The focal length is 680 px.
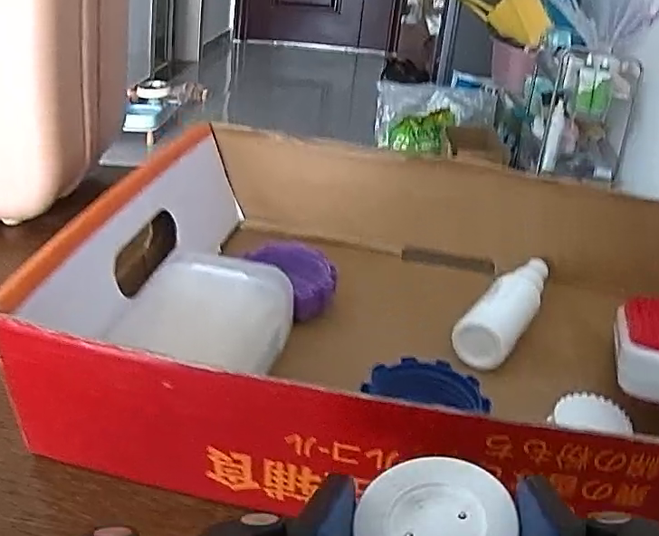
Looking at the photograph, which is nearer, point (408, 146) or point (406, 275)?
point (406, 275)

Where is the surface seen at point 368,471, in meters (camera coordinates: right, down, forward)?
(0.012, 0.067, 0.217)

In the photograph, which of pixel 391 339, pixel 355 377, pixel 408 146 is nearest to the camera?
pixel 355 377

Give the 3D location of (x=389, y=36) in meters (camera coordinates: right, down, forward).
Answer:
(0.373, -1.591, 4.463)

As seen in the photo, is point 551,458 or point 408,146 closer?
point 551,458

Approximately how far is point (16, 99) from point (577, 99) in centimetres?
163.3

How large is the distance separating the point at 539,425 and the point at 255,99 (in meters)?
3.405

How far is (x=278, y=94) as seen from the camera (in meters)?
3.518

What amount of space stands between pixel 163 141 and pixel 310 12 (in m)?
2.118

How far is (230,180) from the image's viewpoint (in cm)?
43.2

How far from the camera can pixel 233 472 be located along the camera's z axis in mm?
233

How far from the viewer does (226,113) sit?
10.525ft

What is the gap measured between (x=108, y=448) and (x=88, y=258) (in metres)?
0.087

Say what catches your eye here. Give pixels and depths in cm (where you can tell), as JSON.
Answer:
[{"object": "blue ring", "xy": [419, 380]}, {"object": "purple lid", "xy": [297, 273]}, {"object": "white jug", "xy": [209, 308], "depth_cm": 29.5}, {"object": "red cardboard box", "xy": [278, 437], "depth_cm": 21.8}, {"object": "small white fluted cap", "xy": [587, 415]}, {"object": "white bottle", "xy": [500, 315], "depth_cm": 32.7}]

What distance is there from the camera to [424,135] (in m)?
2.435

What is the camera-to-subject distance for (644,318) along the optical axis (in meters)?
0.300

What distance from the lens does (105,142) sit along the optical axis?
47.8cm

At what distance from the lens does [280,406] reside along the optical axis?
0.209 metres
